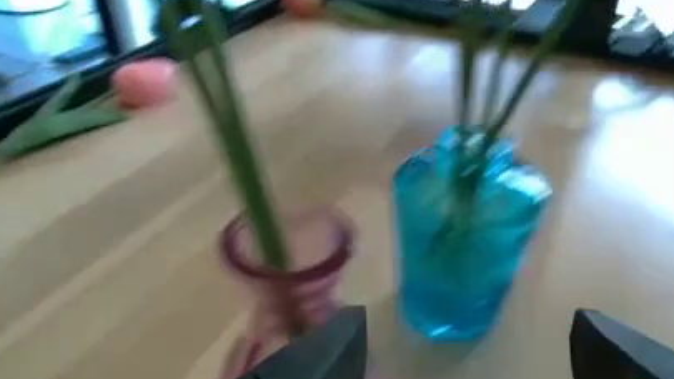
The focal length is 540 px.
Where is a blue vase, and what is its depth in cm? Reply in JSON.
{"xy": [463, 243], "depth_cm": 24.2}
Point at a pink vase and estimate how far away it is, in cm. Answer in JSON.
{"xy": [297, 303], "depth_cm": 16.8}
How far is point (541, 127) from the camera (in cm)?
48.6
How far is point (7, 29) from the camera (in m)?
2.762
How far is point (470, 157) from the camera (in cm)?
24.0
